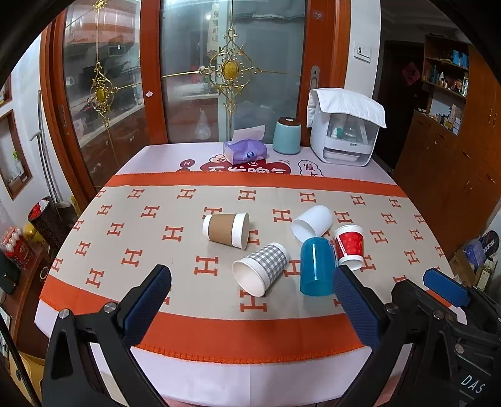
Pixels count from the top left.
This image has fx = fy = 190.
If this photo were cropped to just its left half, would most of the red cup at (348, 236) survive the crop? No.
If the arms must not cross, with one working from the image's left and the other from its right, which object goes to the left arm, the red cup at (348, 236) or the purple tissue pack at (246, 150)? The purple tissue pack.
A rope from the camera is just long enough to reach the teal canister. Would it reach the brown paper cup at (228, 229) too? Yes.
